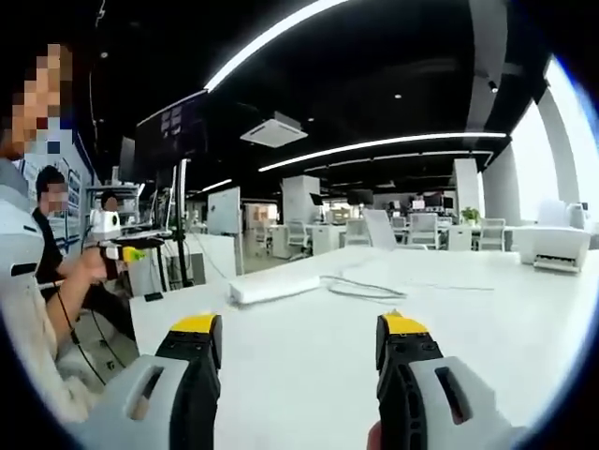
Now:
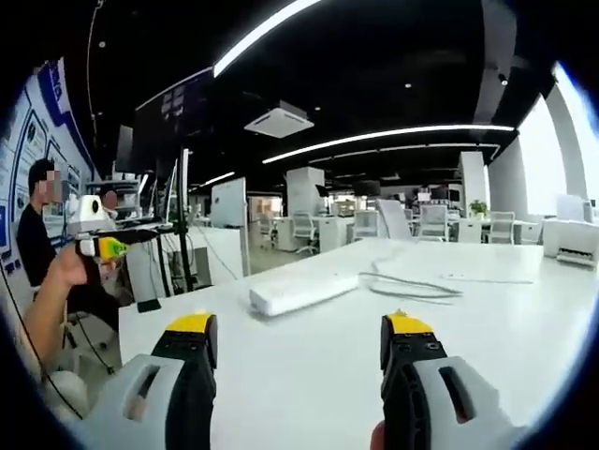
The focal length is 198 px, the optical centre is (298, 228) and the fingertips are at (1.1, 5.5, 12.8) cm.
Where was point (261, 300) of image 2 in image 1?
[237, 292]
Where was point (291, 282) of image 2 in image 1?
[270, 280]
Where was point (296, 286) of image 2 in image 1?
[272, 283]
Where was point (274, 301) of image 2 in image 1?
[247, 292]
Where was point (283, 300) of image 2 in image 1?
[256, 292]
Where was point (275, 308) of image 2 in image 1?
[247, 298]
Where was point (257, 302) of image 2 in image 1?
[234, 293]
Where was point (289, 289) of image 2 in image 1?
[265, 285]
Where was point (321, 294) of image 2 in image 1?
[285, 290]
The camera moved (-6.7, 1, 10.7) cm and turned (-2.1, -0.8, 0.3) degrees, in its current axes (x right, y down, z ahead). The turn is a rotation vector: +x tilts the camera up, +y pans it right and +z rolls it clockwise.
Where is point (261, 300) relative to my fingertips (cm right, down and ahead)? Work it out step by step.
In image 1: (237, 292)
Lens distortion: too large to triangulate
Depth ≈ 29.0 cm
Right of the camera ≈ -5.8 cm
Down from the camera ≈ 11.2 cm
Offset = (right, down, depth) - fingertips = (-5.8, 11.2, 29.0) - (1.1, 5.5, 12.8) = (-6.9, 5.7, 16.2) cm
Between the fingers? no
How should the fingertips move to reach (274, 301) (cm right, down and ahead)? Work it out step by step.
In image 1: (247, 292)
Lens distortion: too large to triangulate
Depth ≈ 28.5 cm
Right of the camera ≈ -3.7 cm
Down from the camera ≈ 11.1 cm
Offset = (right, down, depth) - fingertips = (-3.7, 11.1, 28.5) - (1.1, 5.5, 12.8) = (-4.8, 5.6, 15.7) cm
Between the fingers? no
